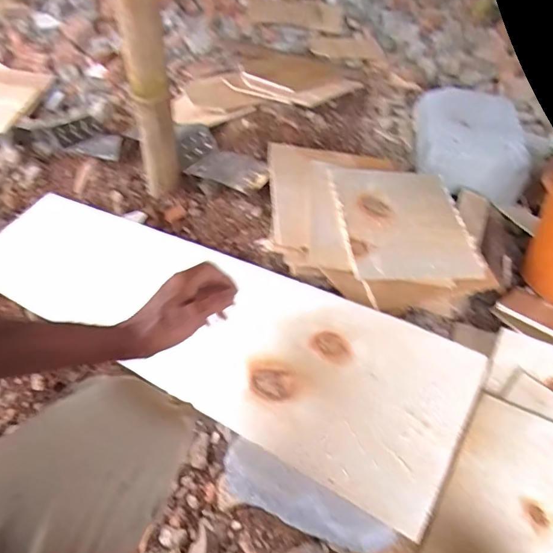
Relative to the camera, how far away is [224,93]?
3.491ft

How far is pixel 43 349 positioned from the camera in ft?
1.395

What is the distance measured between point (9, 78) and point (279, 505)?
125.6 cm

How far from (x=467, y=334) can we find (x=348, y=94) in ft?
1.942

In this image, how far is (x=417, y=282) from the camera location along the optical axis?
0.690 metres

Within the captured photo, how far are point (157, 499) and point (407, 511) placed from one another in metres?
0.254

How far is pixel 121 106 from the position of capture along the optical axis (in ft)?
3.762

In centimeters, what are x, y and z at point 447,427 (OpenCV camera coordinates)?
(18.3, 16.1, 50.1)

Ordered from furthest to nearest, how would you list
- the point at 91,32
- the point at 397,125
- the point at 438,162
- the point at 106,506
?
1. the point at 91,32
2. the point at 397,125
3. the point at 438,162
4. the point at 106,506

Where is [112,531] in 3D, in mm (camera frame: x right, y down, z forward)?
(-121, 187, 342)

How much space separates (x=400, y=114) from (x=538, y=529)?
852 mm

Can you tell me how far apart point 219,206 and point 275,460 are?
478 millimetres

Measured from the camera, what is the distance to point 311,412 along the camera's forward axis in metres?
0.539

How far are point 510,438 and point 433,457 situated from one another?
0.172 metres

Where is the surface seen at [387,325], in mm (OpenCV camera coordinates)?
(138, 61, 584)

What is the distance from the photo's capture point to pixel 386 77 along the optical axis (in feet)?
4.072

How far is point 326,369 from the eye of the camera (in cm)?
56.7

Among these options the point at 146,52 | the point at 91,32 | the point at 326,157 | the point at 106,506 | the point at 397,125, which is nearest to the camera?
the point at 106,506

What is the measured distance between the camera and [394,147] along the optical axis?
98.8 cm

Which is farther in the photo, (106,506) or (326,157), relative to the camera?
(326,157)

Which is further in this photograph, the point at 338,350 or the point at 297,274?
the point at 297,274

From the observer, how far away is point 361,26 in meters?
1.466

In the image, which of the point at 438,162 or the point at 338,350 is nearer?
the point at 338,350
